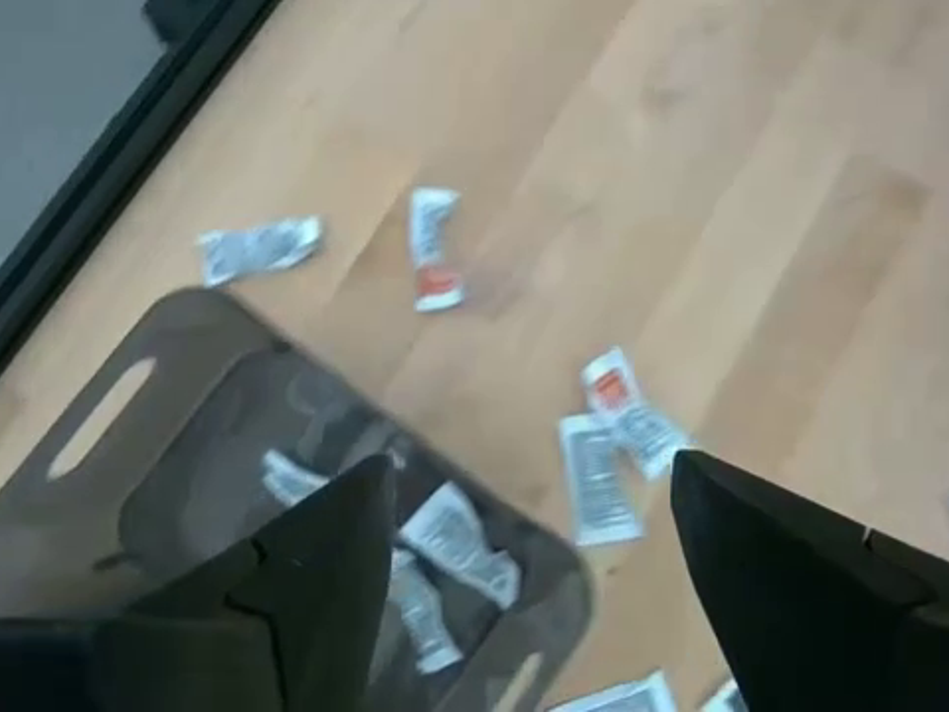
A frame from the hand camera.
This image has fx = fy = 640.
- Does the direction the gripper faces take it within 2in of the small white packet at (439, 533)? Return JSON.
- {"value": false}
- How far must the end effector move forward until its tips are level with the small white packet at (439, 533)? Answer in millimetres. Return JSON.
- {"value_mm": 155}
